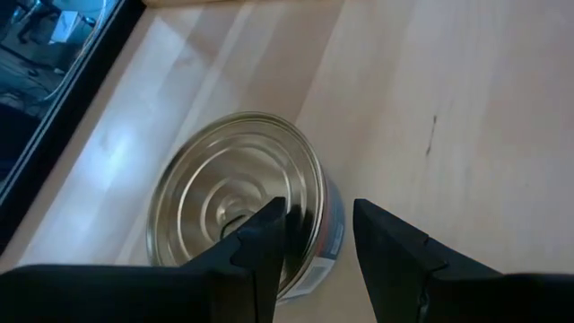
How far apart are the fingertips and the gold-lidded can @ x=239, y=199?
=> The fingertips are 33 millimeters from the gold-lidded can @ x=239, y=199.
